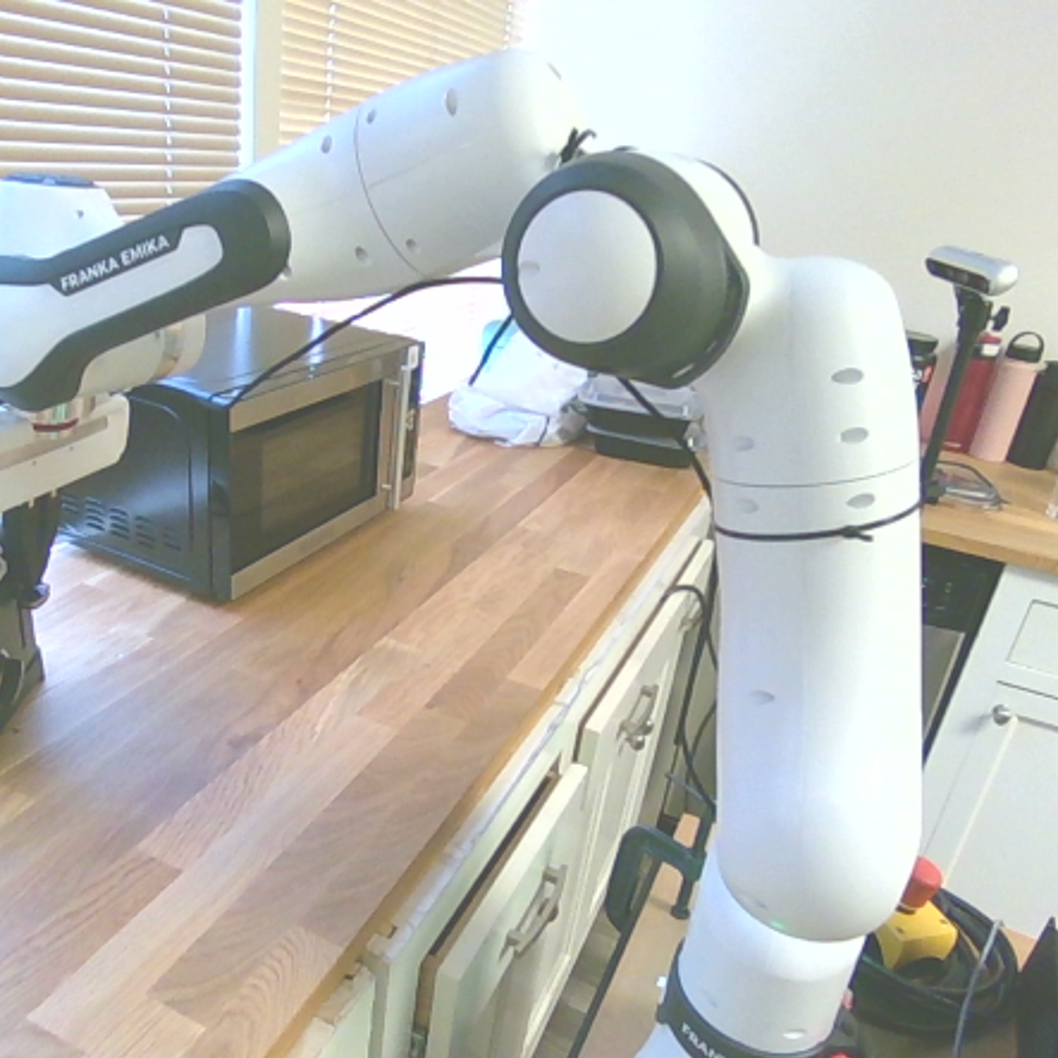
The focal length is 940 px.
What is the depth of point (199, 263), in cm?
54.1
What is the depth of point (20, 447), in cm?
75.2
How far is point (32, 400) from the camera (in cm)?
61.2
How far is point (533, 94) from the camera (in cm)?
48.8
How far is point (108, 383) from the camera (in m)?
0.65
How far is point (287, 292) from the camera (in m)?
0.56
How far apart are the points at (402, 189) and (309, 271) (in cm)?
7.4
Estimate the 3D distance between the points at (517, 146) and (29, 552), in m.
0.56
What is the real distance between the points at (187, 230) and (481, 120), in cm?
17.8
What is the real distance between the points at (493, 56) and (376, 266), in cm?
12.7
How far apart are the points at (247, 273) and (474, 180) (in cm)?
13.9
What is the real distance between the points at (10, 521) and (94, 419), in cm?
11.3
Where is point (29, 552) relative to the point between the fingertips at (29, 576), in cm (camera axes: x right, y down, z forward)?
1.4, -2.1, -3.1
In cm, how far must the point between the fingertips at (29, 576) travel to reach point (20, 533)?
5.6
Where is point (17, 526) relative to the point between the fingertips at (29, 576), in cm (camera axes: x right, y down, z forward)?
1.0, -4.3, -4.5
